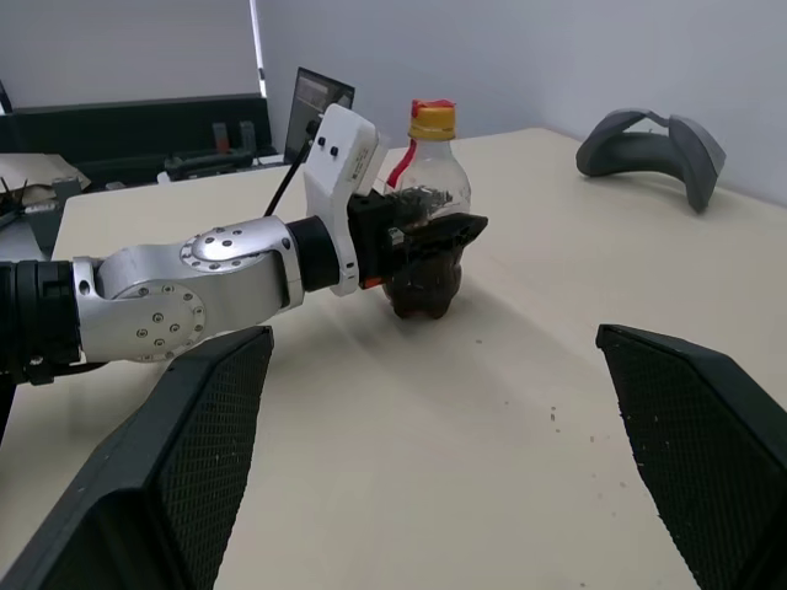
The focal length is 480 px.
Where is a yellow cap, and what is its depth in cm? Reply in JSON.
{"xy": [433, 119], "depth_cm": 32.9}
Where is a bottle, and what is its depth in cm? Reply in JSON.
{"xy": [431, 175], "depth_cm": 34.4}
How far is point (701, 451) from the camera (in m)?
0.071
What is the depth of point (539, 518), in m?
0.241
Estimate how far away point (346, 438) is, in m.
0.282
